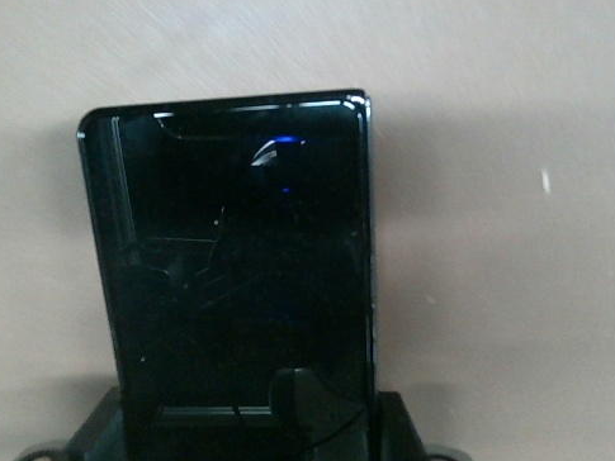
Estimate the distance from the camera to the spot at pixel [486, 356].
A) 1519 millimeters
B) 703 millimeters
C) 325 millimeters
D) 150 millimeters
D

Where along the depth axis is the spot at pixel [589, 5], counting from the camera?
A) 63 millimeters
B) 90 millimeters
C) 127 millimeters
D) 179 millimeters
C

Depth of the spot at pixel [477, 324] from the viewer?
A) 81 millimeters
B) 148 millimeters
B

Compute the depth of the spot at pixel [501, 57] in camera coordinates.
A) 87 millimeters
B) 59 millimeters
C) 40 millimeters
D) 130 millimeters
D

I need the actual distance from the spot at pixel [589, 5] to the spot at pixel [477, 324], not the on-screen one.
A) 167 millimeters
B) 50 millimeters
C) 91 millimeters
C

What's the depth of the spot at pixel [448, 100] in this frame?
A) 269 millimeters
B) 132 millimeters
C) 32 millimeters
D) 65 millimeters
B

